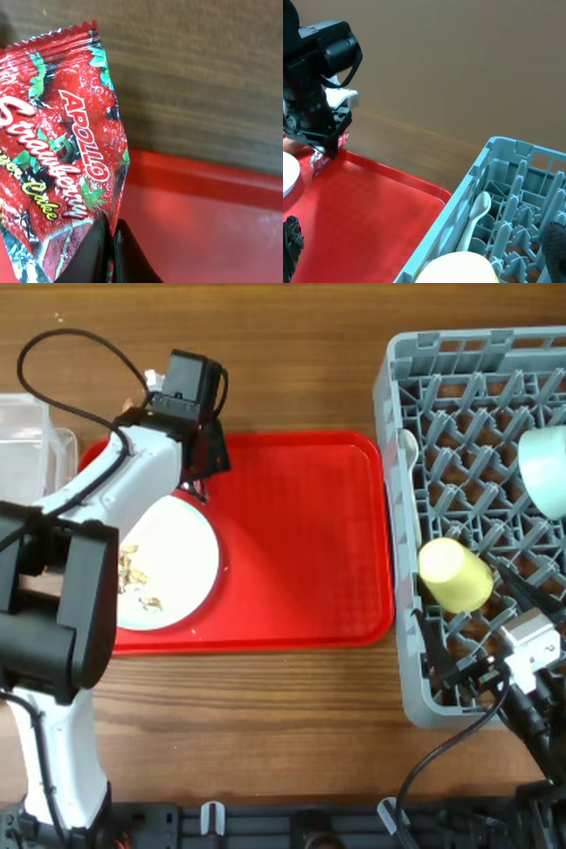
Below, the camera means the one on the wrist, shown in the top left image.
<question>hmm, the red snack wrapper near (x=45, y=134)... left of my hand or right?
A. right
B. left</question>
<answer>B</answer>
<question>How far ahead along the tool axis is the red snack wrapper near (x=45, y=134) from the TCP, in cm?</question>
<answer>1.0 cm</answer>
